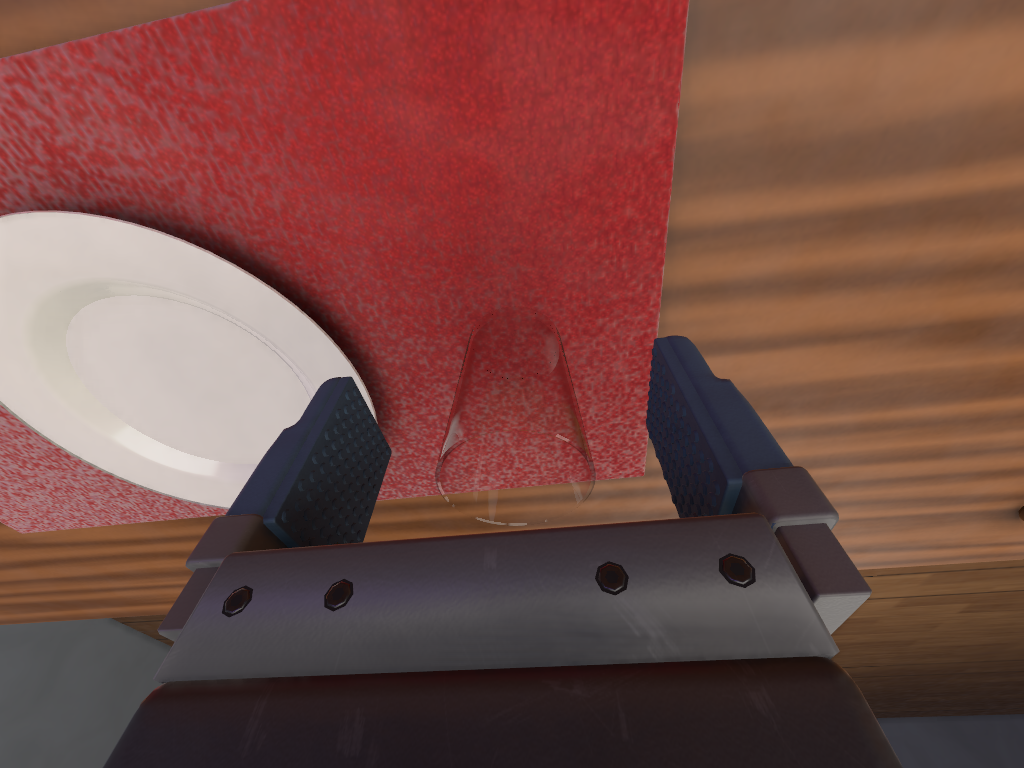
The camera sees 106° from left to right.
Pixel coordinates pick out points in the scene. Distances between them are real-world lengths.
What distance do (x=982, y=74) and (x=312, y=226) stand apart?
1.076ft

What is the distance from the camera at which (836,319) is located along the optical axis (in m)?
0.254

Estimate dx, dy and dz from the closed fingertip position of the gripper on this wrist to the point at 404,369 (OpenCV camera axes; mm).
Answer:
(-74, -16, 140)

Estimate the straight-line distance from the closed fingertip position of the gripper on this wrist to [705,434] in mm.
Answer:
65

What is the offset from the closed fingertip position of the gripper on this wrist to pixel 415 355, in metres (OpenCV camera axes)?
(-0.064, -0.026, 0.133)

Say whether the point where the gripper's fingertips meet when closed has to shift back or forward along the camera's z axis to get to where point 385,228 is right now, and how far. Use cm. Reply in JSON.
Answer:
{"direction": "forward", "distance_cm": 7.9}

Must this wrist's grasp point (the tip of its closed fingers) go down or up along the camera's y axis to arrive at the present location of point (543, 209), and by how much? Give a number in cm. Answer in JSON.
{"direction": "up", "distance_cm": 9.8}

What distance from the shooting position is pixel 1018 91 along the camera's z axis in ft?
0.583

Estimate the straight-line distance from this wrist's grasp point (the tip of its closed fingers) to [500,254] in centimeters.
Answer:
11.9

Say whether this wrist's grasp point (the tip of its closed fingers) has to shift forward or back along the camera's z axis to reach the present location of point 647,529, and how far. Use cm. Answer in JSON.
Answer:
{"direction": "back", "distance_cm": 6.9}

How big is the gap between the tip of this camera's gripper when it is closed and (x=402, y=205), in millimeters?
135

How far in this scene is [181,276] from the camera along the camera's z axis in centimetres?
21.1

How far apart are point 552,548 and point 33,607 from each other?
91.5 centimetres

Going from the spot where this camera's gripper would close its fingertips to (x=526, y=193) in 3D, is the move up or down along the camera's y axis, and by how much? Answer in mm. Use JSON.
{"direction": "up", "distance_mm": 104}

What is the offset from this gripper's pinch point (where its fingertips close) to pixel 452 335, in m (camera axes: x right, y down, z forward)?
(-0.037, -0.038, 0.122)

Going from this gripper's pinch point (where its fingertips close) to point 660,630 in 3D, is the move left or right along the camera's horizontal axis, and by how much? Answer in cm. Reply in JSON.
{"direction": "right", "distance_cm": 2.2}

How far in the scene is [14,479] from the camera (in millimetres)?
354

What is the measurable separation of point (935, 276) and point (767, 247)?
111 mm

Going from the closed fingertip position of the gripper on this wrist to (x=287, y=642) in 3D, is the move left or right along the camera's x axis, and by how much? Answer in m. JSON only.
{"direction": "left", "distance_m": 0.032}

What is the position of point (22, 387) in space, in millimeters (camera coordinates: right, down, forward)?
(-334, 2, 262)
